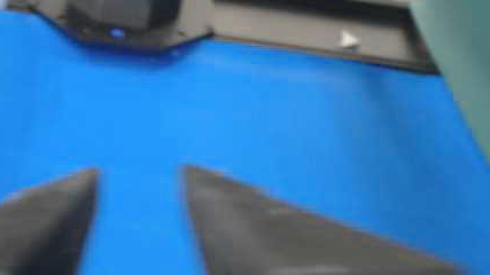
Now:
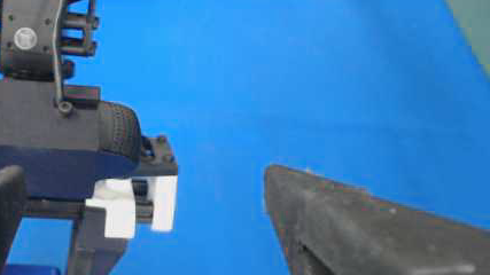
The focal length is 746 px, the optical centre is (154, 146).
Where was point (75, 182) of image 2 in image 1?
moved
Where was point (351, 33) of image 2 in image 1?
[361, 122]
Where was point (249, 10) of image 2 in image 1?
[265, 95]
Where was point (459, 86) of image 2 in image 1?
[463, 177]
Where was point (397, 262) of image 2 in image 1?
on the gripper
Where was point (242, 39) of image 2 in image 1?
[257, 121]
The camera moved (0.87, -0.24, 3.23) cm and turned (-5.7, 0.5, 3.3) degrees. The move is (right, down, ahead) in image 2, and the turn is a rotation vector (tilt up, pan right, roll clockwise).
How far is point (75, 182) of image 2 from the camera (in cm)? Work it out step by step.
Match in image 1: it moved, so can't triangulate
Estimated depth: about 29.7 cm
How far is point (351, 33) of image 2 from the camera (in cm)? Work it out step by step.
Match in image 1: (361, 122)
Lens distortion: small
Corrected for the turn = (361, 122) rotated by (5.7, -0.5, -3.3) degrees = (352, 36)
Parallax in y = 36 - 33 = 3 px, too small to triangulate
Estimated depth: about 69.8 cm
